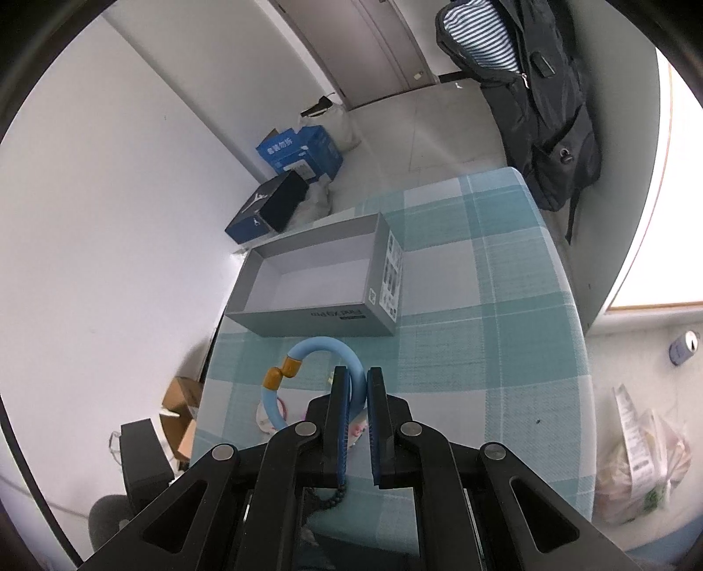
the depth at point (432, 135)?
approximately 1180 mm

Find the distance between the teal-and-white checked bench @ (492, 334) and the camera.
approximately 198 mm

What's the z-distance of the amber bead clasp @ (291, 366) from the camera?
approximately 134 mm

Depth estimate for point (344, 268), please.
approximately 311 mm

